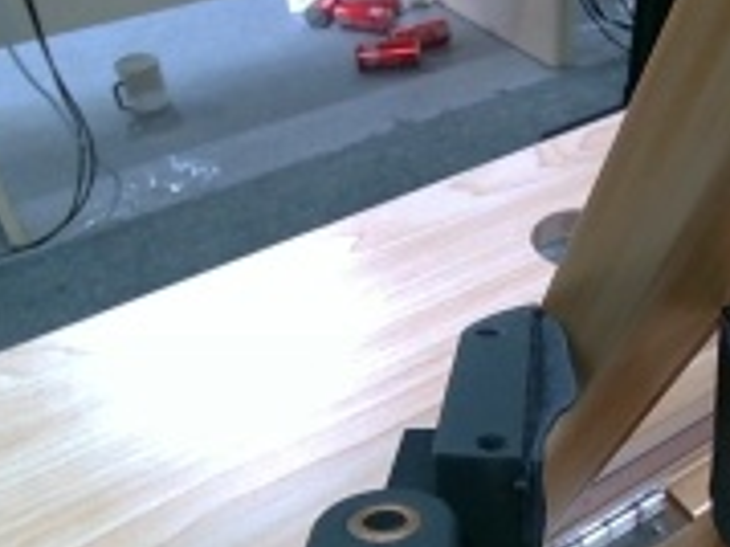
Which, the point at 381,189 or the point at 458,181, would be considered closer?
the point at 458,181

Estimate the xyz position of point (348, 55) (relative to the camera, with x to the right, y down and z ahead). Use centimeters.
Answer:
(-2.5, -51.0, 217.2)

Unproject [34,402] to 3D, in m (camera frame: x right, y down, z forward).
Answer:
(-0.128, 0.052, 0.386)

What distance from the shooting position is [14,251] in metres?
1.658

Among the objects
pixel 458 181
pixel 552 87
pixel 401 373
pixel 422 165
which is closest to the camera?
pixel 401 373

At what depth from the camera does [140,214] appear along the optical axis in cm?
171.3

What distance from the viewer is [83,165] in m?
1.825

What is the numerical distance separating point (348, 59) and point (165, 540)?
6.326 ft

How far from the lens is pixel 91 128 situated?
77.39 inches

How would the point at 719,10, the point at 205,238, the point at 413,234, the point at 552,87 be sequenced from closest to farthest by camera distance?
the point at 719,10
the point at 413,234
the point at 205,238
the point at 552,87

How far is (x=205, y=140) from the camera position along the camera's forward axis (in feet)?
6.223

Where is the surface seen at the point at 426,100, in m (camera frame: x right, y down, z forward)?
(0.141, -0.373, 1.956)

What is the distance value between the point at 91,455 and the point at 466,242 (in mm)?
190

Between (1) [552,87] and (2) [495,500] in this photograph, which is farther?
(1) [552,87]

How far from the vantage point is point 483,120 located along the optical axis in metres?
1.871

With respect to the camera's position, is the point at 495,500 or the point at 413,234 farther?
the point at 413,234

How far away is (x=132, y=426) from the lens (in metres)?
0.368

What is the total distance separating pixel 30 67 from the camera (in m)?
2.188

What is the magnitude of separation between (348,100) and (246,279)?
159.8 cm

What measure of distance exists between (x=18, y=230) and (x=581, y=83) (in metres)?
1.149

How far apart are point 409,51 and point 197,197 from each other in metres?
0.659

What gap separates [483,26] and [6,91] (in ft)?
3.509

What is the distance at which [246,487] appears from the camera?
335mm
